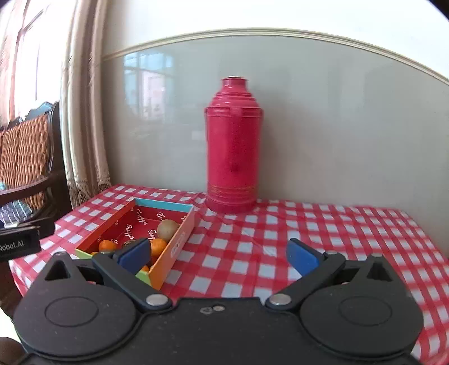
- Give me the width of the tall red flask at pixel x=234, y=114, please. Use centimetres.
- 13.5 centimetres.
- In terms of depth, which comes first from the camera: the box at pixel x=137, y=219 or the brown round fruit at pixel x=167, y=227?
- The brown round fruit.
